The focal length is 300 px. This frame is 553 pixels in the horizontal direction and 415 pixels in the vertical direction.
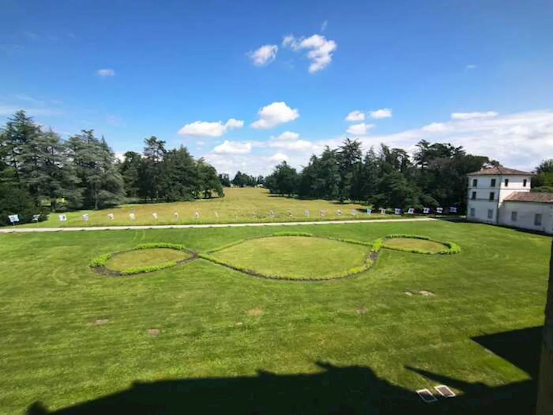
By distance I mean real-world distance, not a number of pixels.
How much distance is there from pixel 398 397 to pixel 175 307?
8.14 meters

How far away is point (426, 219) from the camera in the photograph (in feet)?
119

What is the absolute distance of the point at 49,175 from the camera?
42.5 metres

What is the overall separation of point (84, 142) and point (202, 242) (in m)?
39.6

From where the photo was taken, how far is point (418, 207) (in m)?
41.6

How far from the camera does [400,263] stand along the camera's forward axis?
1766cm

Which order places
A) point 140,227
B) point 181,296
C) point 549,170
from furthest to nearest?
1. point 549,170
2. point 140,227
3. point 181,296

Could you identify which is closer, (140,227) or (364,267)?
(364,267)

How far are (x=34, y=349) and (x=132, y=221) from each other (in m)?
25.6

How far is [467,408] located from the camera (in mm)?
6367

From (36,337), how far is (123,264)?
7847 mm

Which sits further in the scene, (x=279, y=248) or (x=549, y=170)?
(x=549, y=170)

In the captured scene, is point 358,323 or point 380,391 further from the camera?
point 358,323

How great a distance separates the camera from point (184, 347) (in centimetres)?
863

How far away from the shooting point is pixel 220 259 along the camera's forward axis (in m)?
17.9

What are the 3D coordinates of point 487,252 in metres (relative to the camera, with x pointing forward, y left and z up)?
(20.36, -14.52, -3.10)

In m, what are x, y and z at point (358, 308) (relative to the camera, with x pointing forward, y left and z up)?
(11.25, -3.12, -3.84)

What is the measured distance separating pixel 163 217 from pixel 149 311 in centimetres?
2901

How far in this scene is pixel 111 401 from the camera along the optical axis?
21.3ft

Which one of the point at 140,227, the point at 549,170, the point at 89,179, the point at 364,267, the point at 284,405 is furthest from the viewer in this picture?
the point at 549,170

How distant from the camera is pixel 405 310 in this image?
11.1 m

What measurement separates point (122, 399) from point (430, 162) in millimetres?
54765

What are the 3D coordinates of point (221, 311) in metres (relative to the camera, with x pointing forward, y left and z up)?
(11.00, 2.03, -3.87)
